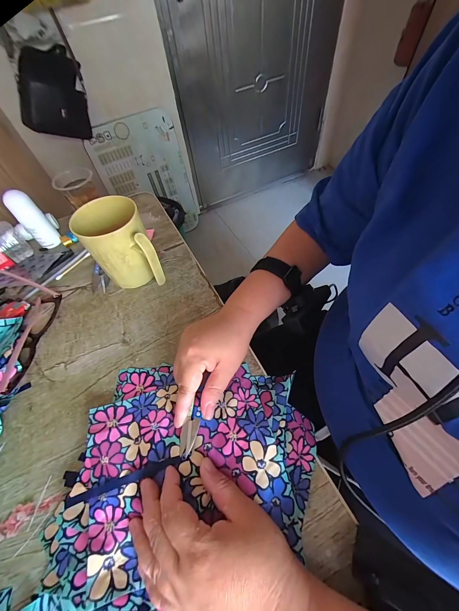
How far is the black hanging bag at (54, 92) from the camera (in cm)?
82.3
